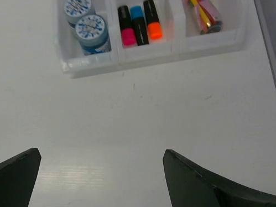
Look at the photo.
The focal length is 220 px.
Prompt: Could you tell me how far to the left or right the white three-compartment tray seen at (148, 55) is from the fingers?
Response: Around 8 centimeters to the right.

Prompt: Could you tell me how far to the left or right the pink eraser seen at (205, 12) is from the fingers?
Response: Around 19 centimeters to the right.

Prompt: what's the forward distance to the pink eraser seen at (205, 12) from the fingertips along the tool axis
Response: 37 centimeters along the approach axis.

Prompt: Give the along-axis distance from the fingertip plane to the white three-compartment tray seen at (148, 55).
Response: Estimated 31 centimeters.

